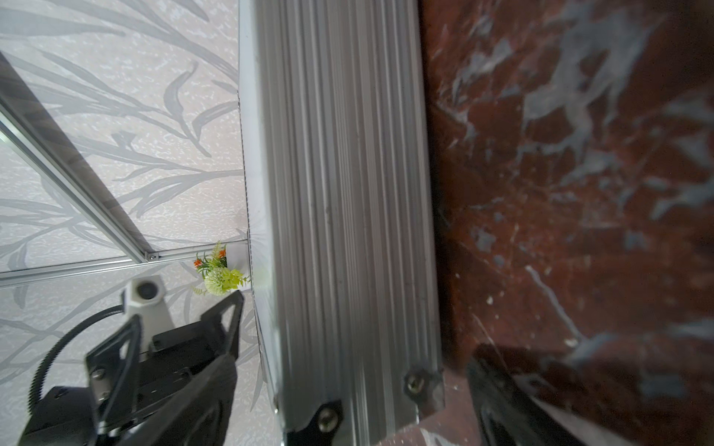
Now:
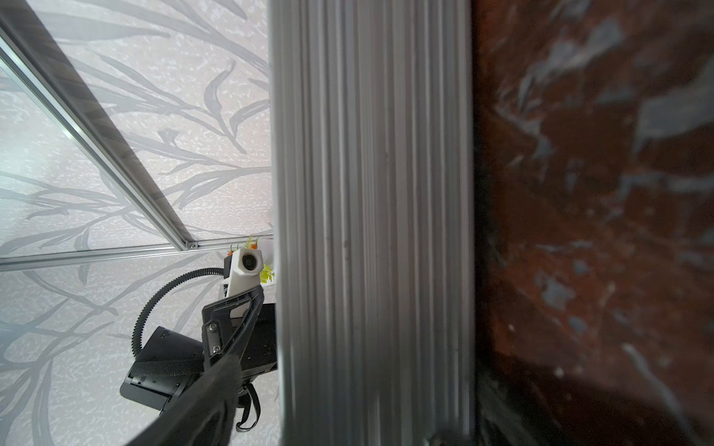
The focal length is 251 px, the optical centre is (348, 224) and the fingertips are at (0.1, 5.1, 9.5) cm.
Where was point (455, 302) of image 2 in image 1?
[420, 258]
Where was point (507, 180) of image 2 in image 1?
[448, 159]
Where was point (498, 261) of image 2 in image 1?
[445, 225]
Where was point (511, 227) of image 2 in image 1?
[452, 196]
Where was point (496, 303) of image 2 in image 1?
[446, 258]
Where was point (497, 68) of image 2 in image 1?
[437, 72]
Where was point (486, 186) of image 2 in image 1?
[433, 166]
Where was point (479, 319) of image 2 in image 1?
[438, 272]
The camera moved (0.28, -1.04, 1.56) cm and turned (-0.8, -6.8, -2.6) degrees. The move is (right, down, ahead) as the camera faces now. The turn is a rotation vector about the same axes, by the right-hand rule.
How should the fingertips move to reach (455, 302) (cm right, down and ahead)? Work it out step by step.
Match in image 1: (420, 258)
Lens distortion: small
Without the rotation = (420, 258) rotated by (0.8, 6.8, 2.6) degrees = (452, 260)
Parallax in y = 260 - 302 = -42 px
Pixels from centre = 260 - 224 = 36 px
Depth = (focal length * move down - pixels from centre * move ahead) / parallax = (251 * (-1.04) - 36 * 1.56) / (-42) = (-261.04 - 56.16) / (-42) = -317.2 / (-42) = 7.6 cm
Right of the camera = (x - centre x) * depth / focal length = (455 - 348) * 7.6 / 251 = 3.2 cm
Down from the camera = (y - centre y) * depth / focal length = (302 - 224) * 7.6 / 251 = 2.4 cm
Offset = (right, down, depth) - fingertips = (3.2, 2.4, 7.6) - (0.1, 5.1, 9.5) = (3.1, -2.7, -1.9) cm
Is that point where the fingertips would close? no
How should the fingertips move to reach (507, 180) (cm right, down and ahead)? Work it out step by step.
Match in image 1: (448, 159)
Lens distortion: small, but non-square pixels can throw off triangulation
Depth by eye: about 7.7 cm
Right of the camera = (x - centre x) * depth / focal length = (507 - 348) * 7.7 / 251 = 4.9 cm
Down from the camera = (y - centre y) * depth / focal length = (180 - 224) * 7.7 / 251 = -1.3 cm
Offset = (right, down, depth) - fingertips = (4.9, -1.3, 7.7) - (0.1, 5.1, 9.5) = (4.8, -6.4, -1.8) cm
Is that point where the fingertips would close? no
